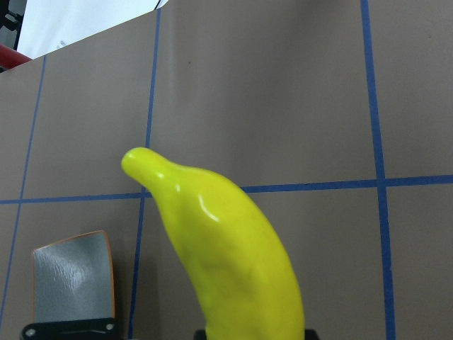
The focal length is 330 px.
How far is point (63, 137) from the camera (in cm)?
77.0
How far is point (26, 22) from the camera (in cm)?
115.3
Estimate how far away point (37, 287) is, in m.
0.61
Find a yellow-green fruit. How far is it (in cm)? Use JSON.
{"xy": [231, 253], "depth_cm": 11.6}
